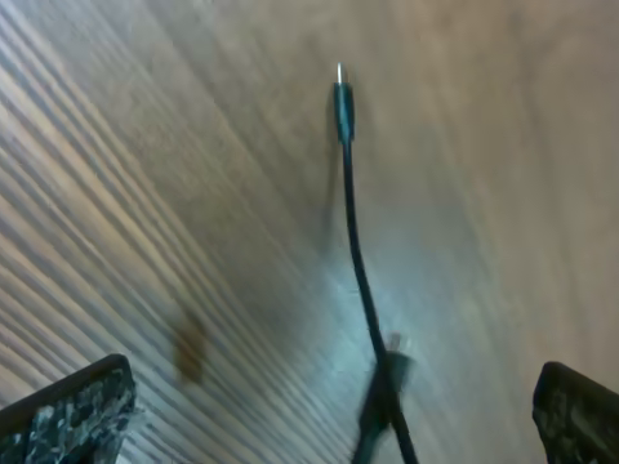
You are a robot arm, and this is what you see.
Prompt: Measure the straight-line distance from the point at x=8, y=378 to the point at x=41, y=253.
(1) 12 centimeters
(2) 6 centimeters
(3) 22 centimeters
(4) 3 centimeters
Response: 2

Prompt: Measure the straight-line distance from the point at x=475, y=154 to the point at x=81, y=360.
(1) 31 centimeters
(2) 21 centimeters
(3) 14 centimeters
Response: 2

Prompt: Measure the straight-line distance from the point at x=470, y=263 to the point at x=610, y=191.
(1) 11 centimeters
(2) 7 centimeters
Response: 1

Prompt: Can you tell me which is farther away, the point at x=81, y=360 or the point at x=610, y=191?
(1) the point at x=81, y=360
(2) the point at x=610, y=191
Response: 2

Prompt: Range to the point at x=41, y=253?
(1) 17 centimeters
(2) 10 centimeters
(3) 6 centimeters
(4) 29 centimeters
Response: 1

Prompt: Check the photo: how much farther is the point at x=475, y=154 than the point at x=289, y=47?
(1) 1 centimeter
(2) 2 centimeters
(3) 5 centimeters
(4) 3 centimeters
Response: 3

